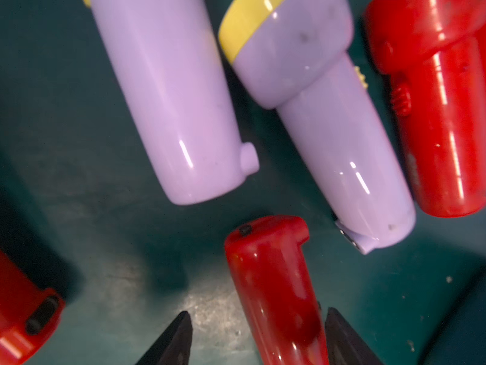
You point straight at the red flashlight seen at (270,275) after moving 0.5 centimeters right and 2.1 centimeters up.
